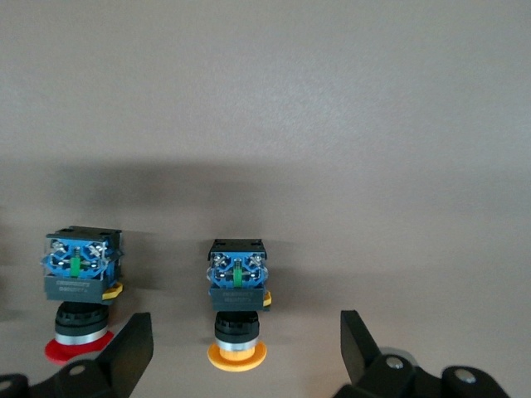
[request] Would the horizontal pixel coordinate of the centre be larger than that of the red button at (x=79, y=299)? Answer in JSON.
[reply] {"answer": "yes"}
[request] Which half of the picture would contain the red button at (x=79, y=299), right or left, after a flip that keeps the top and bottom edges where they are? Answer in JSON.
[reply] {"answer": "right"}
